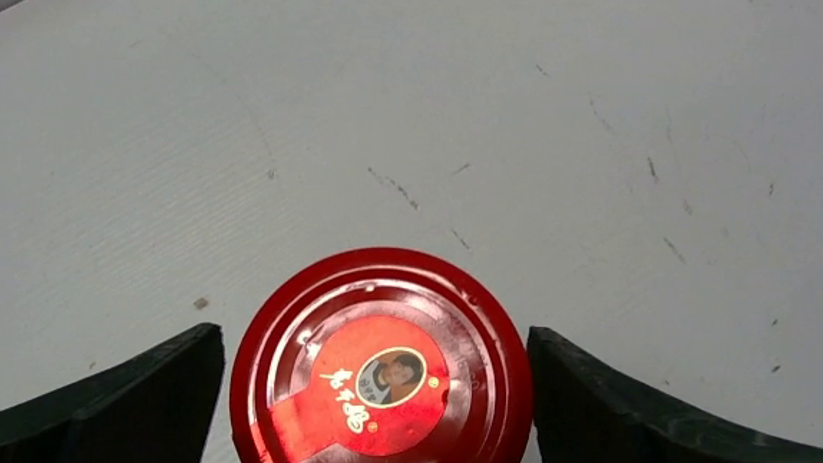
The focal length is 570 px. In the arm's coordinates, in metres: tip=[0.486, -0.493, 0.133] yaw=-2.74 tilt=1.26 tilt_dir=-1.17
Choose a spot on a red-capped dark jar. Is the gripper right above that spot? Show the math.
Red-capped dark jar: pixel (382, 404)
Going straight down, the gripper lands at: (371, 336)
Error right in the picture: about 0.003 m
Error up in the picture: about -0.022 m
Picture right, in the arm's axes = (cos(yaw), sin(yaw)) = (cos(-2.74), sin(-2.74)) = (-0.920, -0.391)
Picture up, in the arm's axes = (-sin(yaw), cos(yaw)) = (0.391, -0.920)
Move = error right * picture right + error up * picture up = 0.003 * (-0.920, -0.391) + (-0.022) * (0.391, -0.920) = (-0.011, 0.019) m
Goal = tip + move = (0.486, -0.493) + (-0.011, 0.019) = (0.475, -0.474) m
Distance to move = sqrt((-0.011)^2 + 0.019^2) = 0.022 m
Lined up (within 0.02 m)? 0.022 >= 0.02, so no
